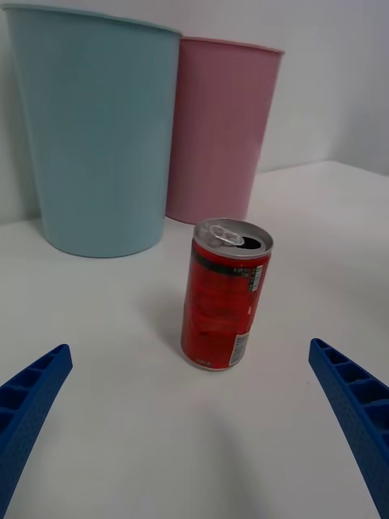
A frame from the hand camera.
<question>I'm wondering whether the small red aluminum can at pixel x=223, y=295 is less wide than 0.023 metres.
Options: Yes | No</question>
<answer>No</answer>
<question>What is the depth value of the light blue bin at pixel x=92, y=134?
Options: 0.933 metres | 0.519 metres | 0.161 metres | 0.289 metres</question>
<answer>0.289 metres</answer>
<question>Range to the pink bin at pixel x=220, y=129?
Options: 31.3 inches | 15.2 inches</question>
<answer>15.2 inches</answer>
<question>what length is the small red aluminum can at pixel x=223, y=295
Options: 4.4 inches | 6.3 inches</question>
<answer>4.4 inches</answer>
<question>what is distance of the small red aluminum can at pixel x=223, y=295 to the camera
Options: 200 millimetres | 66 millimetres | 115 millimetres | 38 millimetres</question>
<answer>200 millimetres</answer>
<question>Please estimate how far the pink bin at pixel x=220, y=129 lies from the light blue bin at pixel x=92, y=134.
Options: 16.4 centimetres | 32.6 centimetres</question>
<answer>16.4 centimetres</answer>
